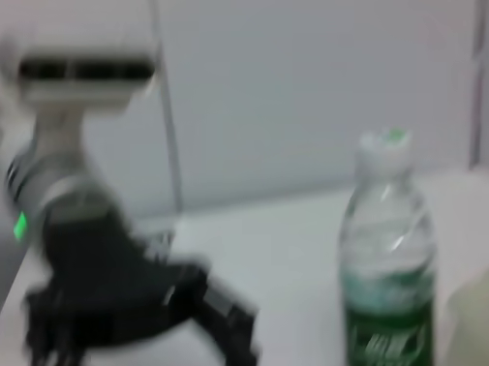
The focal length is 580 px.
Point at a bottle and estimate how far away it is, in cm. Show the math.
Position in the image: (385, 277)
Endpoints: (339, 258), (435, 258)
Size in the image = 435 - 339 = 96 px
Actual size ~ 6.0 cm
Depth = focal length * actual size / size in the image = 580 * 6.0 / 96 = 36.2 cm
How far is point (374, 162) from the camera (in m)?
0.345
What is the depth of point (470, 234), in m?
0.651
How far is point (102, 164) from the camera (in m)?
0.766
